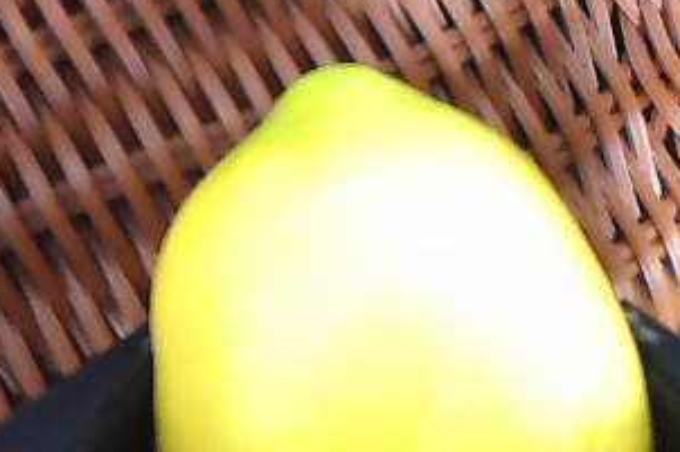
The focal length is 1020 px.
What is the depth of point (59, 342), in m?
0.144
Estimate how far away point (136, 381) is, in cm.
10.9
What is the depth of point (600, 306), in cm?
10.2
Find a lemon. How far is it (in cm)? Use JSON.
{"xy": [408, 376], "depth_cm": 9.2}
